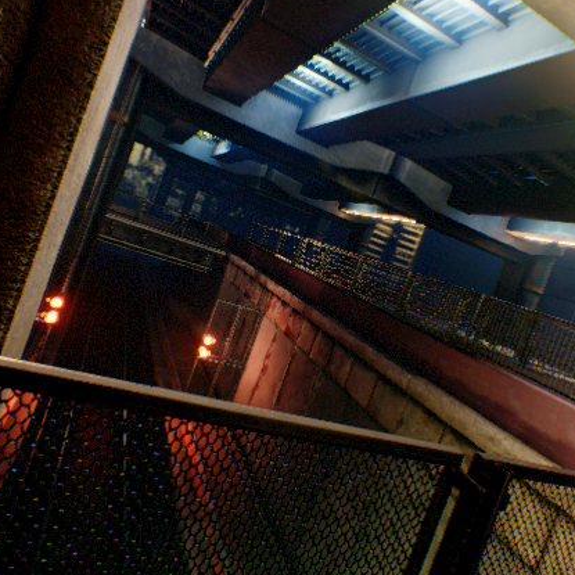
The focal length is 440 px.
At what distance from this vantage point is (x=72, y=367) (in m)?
21.8

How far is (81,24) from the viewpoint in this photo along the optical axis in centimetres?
252

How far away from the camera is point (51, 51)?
98.7 inches

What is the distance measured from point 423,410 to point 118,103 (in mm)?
19902

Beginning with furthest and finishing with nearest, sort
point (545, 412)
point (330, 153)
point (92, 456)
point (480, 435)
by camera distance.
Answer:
point (330, 153) > point (92, 456) > point (480, 435) > point (545, 412)

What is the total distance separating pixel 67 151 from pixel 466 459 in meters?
8.09

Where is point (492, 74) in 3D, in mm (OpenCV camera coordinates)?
(5253, -5489, 10911)

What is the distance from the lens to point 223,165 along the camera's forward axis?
48.4 metres

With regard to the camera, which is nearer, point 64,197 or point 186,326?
point 64,197

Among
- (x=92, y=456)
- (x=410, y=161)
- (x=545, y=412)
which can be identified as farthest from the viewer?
(x=410, y=161)

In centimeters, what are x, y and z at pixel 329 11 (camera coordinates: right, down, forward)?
(105, -700, 1068)

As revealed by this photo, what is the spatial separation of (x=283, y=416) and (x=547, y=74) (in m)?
11.6

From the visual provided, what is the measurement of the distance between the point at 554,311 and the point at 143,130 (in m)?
44.6

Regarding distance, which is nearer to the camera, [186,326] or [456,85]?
[456,85]

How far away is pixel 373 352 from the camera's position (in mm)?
11121

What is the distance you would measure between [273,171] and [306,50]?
124 ft

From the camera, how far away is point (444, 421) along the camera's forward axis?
8.81 m

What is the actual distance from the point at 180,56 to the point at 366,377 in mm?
18297

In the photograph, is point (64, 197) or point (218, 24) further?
point (218, 24)

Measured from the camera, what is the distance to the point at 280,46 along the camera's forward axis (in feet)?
44.9

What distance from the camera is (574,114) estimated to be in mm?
14398

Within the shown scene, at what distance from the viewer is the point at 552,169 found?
806 inches

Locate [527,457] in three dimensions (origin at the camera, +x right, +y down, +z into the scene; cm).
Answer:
(366, 257, 697)
